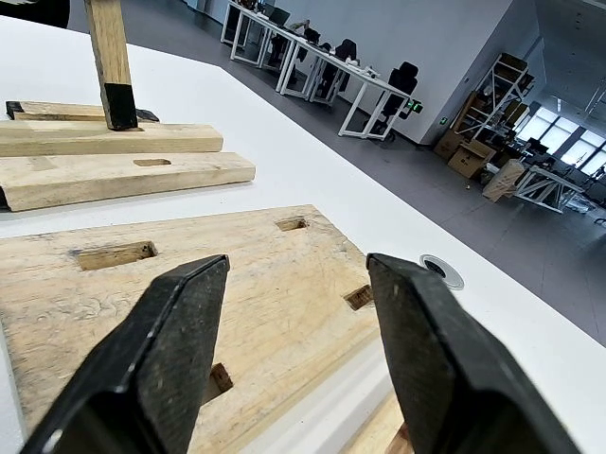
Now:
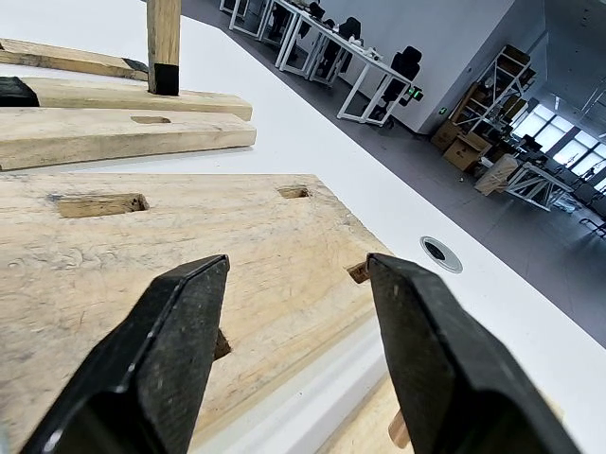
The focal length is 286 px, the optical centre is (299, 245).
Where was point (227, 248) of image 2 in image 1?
[229, 286]
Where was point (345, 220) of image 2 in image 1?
[341, 247]
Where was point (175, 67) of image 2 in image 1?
moved
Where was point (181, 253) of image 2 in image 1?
hidden
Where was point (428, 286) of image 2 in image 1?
on the gripper
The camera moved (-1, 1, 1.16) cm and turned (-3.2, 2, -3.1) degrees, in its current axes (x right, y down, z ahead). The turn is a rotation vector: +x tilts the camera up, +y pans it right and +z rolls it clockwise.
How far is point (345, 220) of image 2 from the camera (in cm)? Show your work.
Same point in image 1: (341, 247)
Lens distortion: small
Corrected for the turn = (341, 247) rotated by (3.2, -2, 3.1) degrees = (331, 233)
Parallax in x = 331 − 345 = -14 px
Pixels from centre = 331 − 299 = 32 px
Depth = (focal length × move right − pixels from centre × move ahead) / parallax = (286 × (-1) − 32 × 1.16) / (-14) = (-286 − 37.12) / (-14) = -323.12 / (-14) = 23.1 cm
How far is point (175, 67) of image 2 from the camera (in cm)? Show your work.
Same point in image 1: it moved, so can't triangulate
Depth ≈ 27.9 cm
